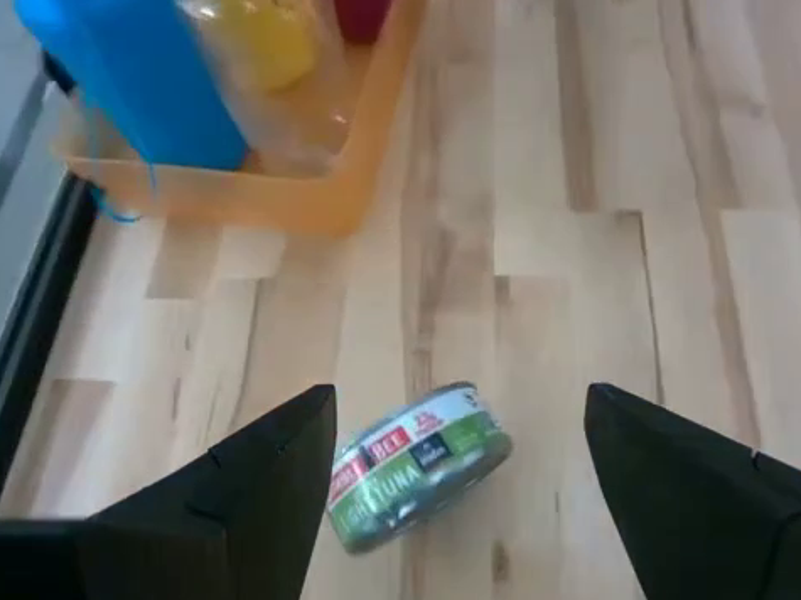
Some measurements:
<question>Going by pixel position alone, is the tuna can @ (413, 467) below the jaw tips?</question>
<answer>yes</answer>
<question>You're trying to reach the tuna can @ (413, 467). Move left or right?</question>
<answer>left</answer>
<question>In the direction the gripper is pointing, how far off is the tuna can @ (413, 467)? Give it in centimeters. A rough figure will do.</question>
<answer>7</answer>
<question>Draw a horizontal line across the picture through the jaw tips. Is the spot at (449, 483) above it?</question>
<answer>no</answer>
